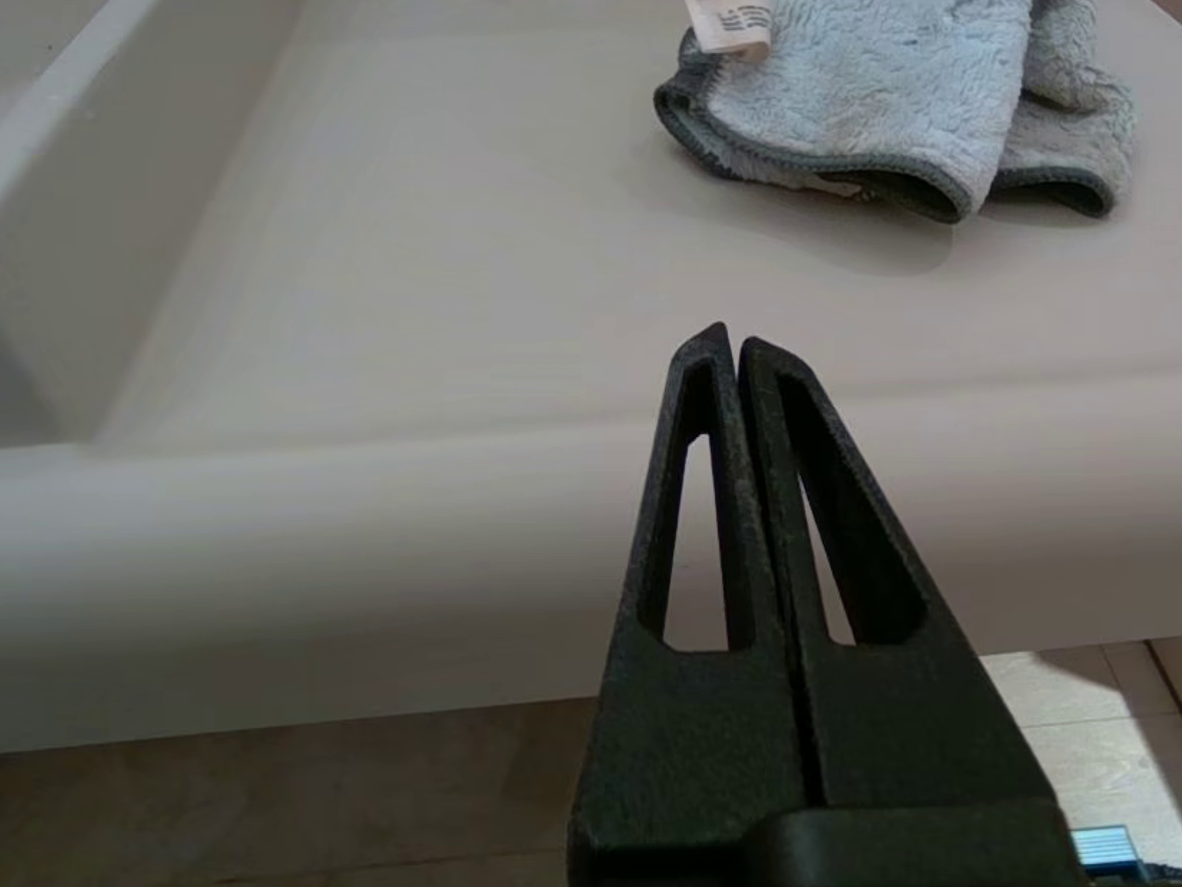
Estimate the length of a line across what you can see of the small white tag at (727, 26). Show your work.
Actual size ≈ 2.3 cm
Endpoints: (692, 26), (770, 26)
Size in the image = 770 − 692 = 78 px
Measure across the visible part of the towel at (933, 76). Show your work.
Actual size ≈ 14.3 cm
Endpoints: (657, 90), (1095, 68)
Size in the image = √((1095 − 657)² + (90 − 68)²) = 439 px
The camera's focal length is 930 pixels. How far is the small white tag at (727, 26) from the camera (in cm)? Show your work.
Depth = focal length × actual size ÷ size in the image = 930 × 2.3 ÷ 78 = 27.4 cm
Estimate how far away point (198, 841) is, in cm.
93.3
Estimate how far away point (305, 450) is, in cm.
21.3
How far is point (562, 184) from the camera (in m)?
0.296
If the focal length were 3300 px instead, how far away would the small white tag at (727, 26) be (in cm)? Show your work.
Depth = focal length × actual size ÷ size in the image = 3300 × 2.3 ÷ 78 = 97.3 cm
